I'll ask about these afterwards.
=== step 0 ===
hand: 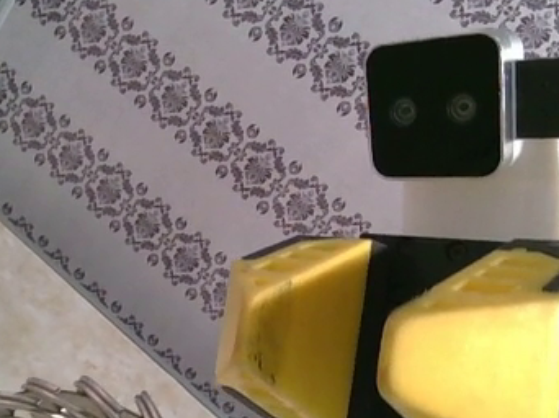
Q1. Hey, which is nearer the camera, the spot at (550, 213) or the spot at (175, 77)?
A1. The spot at (550, 213).

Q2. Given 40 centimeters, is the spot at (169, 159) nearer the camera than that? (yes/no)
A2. No.

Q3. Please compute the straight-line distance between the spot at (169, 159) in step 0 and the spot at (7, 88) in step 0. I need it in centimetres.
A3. About 21.5 centimeters.

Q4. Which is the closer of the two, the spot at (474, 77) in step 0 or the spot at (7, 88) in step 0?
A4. The spot at (474, 77) in step 0.

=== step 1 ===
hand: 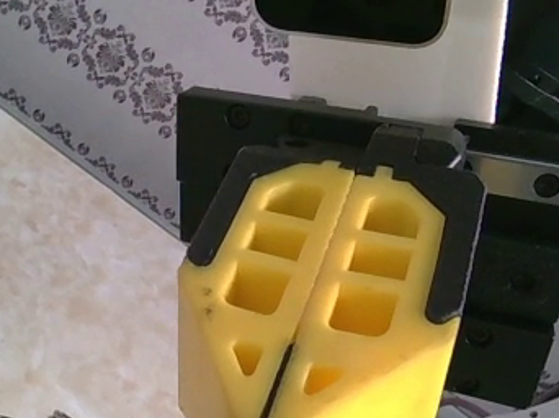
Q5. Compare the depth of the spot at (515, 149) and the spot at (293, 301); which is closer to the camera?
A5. The spot at (293, 301).

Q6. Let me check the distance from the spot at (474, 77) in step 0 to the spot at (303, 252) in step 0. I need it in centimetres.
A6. About 7.1 centimeters.

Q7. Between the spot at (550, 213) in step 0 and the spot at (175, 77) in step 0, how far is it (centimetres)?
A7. About 56.2 centimeters.

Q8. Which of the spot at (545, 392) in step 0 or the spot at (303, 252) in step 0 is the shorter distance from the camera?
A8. The spot at (545, 392) in step 0.

